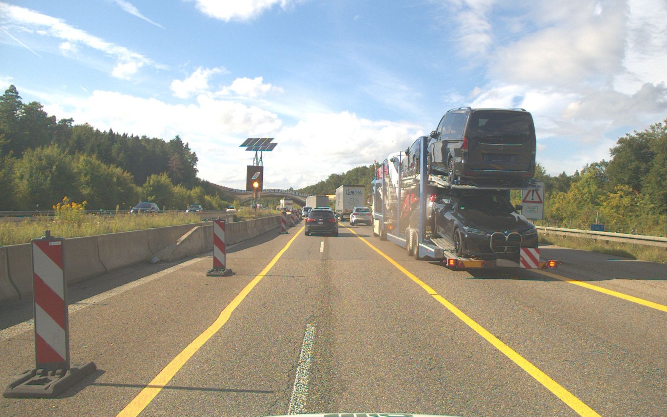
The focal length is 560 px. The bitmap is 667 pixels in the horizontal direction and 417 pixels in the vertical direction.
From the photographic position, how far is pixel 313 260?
52.7 ft

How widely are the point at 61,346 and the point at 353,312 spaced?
4.30 metres

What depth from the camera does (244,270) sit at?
1345 cm

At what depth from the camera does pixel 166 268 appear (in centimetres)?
1359

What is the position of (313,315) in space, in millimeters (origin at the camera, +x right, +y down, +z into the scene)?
(-371, 1511, 8083)

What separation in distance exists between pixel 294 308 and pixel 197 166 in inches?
213

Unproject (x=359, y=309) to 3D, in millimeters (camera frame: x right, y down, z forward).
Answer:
(309, 1508, 8556)

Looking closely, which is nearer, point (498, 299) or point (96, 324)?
point (96, 324)

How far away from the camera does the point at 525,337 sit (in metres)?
6.66

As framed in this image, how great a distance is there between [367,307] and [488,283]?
13.8 feet

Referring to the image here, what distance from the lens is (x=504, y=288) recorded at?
10816 mm

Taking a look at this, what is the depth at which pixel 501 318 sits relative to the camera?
7.94 m

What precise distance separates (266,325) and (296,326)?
404 mm

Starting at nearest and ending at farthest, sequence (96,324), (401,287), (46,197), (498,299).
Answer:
(96,324) < (498,299) < (401,287) < (46,197)

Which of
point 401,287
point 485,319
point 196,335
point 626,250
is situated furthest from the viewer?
point 626,250

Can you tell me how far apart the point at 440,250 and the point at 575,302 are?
15.4 feet

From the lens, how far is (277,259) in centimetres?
1663

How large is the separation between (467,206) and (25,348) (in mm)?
10672

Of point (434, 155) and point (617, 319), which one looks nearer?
point (617, 319)

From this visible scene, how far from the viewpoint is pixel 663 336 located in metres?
6.95

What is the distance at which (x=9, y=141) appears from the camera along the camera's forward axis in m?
45.1

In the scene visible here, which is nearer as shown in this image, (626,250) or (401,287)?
(401,287)

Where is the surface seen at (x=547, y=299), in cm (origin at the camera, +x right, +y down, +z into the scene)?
(363, 156, 976)
